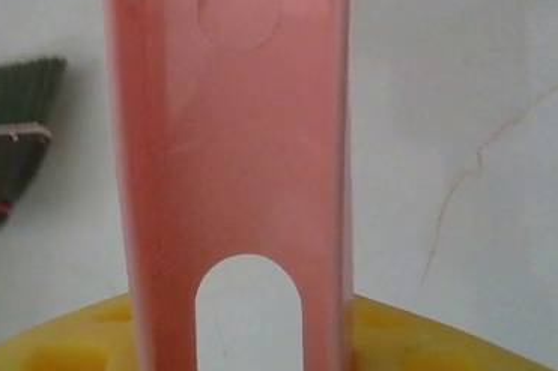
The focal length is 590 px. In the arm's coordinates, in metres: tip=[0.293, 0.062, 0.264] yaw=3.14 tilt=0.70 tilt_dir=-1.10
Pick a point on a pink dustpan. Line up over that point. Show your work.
Pink dustpan: at (250, 125)
Where the gripper would land: (415, 227)
Error right in the image ~ 0.009 m, after correcting for the viewing angle (in raw pixels, the point is left of the landing spot)
Error up in the image ~ 0.028 m
Image right, in the arm's axes = (cos(yaw), sin(yaw)) = (cos(3.14), sin(3.14)) = (-1.000, 0.002)
Image up, in the arm's axes = (-sin(yaw), cos(yaw)) = (-0.002, -1.000)
Move = error right * image right + error up * image up = 0.009 * (-1.000, 0.002) + 0.028 * (-0.002, -1.000) = (-0.009, -0.028) m
Goal = tip + move = (0.293, 0.062) + (-0.009, -0.028) = (0.284, 0.034) m
Length of the move = sqrt((-0.009)**2 + (-0.028)**2) = 0.029 m
Lined up before moving (within 0.02 m)? 0.029 >= 0.02, so no
